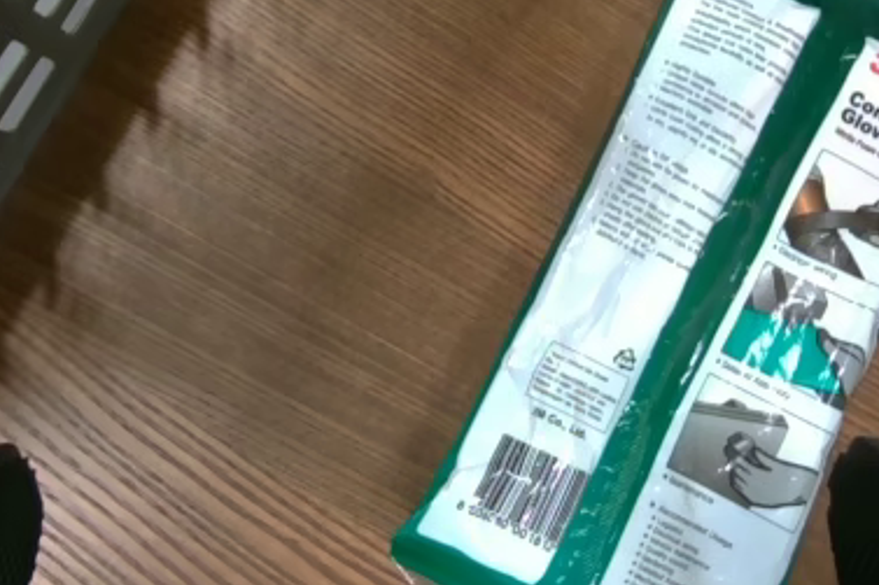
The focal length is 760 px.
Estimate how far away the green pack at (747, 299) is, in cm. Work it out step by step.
Physical span ≈ 12.1 cm
Opposite edges: (571, 211), (867, 359)
Span in pixels = sqrt((867 - 571)^2 + (359 - 211)^2) = 331 px
Depth = focal length * physical span / span in pixels = 760 * 12.1 / 331 = 27.8 cm
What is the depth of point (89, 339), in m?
0.283
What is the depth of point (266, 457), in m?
0.283
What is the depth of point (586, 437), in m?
0.274
